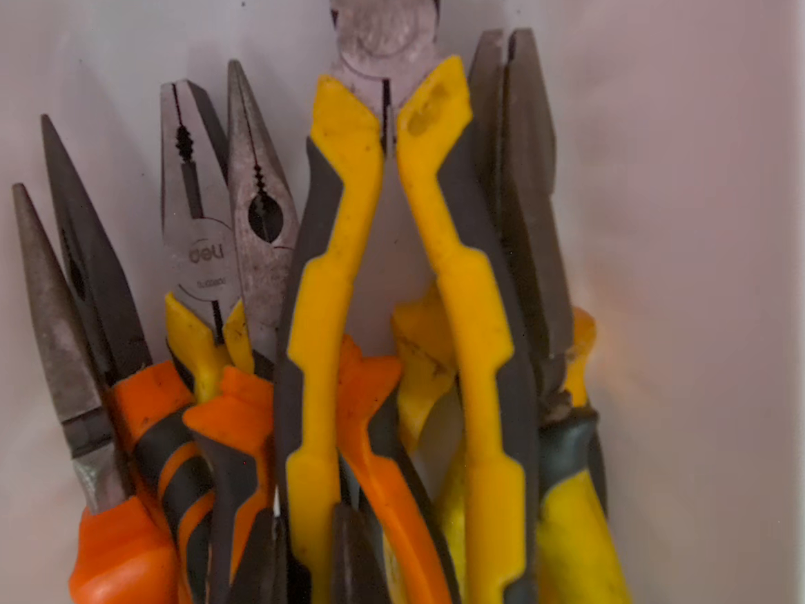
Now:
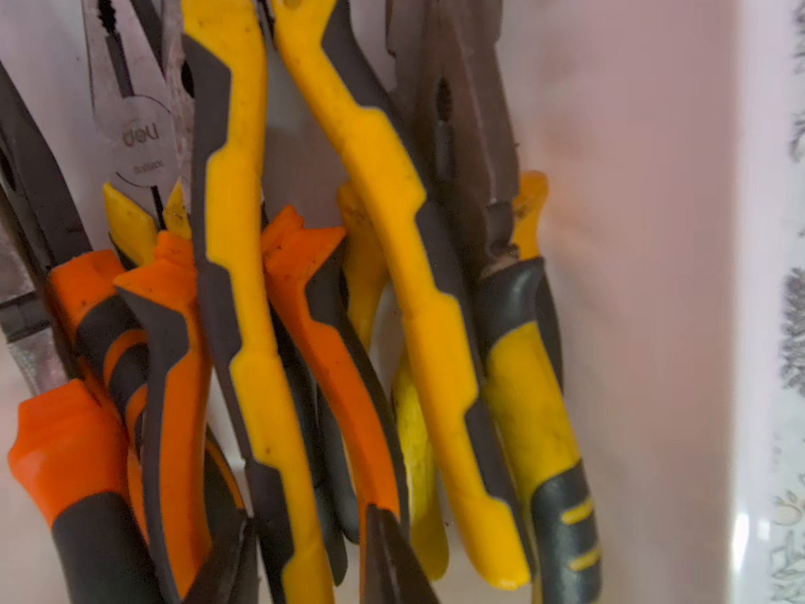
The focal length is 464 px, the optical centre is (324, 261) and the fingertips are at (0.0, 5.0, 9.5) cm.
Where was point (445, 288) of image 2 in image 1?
[513, 450]
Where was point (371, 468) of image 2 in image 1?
out of view
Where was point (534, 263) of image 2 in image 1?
[587, 416]
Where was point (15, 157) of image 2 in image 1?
[88, 271]
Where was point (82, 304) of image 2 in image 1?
[144, 420]
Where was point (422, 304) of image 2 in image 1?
[486, 457]
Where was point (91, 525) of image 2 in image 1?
out of view
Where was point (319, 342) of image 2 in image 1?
[379, 476]
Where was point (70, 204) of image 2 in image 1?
[134, 315]
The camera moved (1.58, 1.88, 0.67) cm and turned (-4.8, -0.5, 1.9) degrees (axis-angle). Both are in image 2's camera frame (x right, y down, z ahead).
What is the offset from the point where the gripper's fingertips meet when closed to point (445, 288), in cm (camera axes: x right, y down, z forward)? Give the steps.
In image 1: (513, 450)
Lens distortion: small, but non-square pixels can throw off triangulation
Estimated depth: about 8.7 cm
Right of the camera = (x - centre x) * depth / focal length = (445 - 324) * 8.7 / 464 = 2.3 cm
Down from the camera = (y - centre y) * depth / focal length = (288 - 261) * 8.7 / 464 = 0.5 cm
From the fingertips = (right, down, depth) - fingertips = (2.3, 0.5, 8.7) - (0.0, 5.0, 9.5) = (2.3, -4.5, -0.8) cm
Would the fingertips close on that exact spot? no
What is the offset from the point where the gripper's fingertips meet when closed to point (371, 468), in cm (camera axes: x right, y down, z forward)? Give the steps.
In image 1: out of view, so can't triangulate
Estimated depth: about 9.6 cm
Right of the camera: about 1.0 cm
Down from the camera: about 4.0 cm
From the fingertips = (right, down, depth) - fingertips = (1.0, 4.0, 9.6) - (0.0, 5.0, 9.5) = (1.0, -1.0, 0.1) cm
Would the fingertips close on that exact spot? maybe
